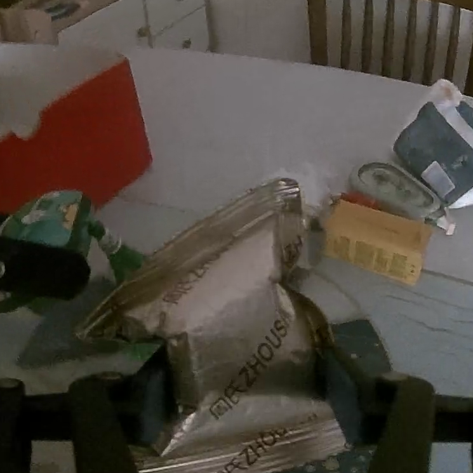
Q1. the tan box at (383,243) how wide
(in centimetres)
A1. about 4.0 centimetres

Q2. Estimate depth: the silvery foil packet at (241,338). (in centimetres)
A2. about 12.5 centimetres

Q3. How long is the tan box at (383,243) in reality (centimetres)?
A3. about 6.7 centimetres

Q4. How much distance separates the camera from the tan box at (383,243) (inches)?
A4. about 11.6 inches

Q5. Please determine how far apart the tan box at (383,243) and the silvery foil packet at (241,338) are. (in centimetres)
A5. about 19.2 centimetres

